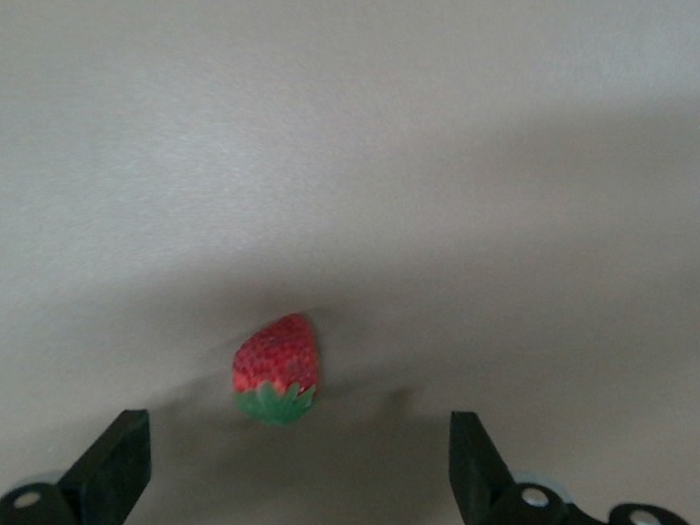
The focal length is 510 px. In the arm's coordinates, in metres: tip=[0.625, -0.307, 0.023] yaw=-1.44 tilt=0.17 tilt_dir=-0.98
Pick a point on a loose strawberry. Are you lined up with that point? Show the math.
Loose strawberry: pixel (278, 367)
Where the gripper would land: (299, 415)
Gap right in the image ≈ -0.007 m
Gap up in the image ≈ 0.017 m
Image right, in the arm's axes = (cos(yaw), sin(yaw)) = (cos(-1.44), sin(-1.44)) = (0.130, -0.991)
Image up, in the arm's axes = (-sin(yaw), cos(yaw)) = (0.991, 0.130)
Move = gap right × image right + gap up × image up = -0.007 × (0.130, -0.991) + 0.017 × (0.991, 0.130) = (0.016, 0.009) m
Goal = tip + move = (0.625, -0.307) + (0.016, 0.009) = (0.641, -0.298) m
Distance to move = √(0.016² + 0.009²) = 0.018 m
Lined up (within 0.02 m)? 0.018 < 0.02, so yes
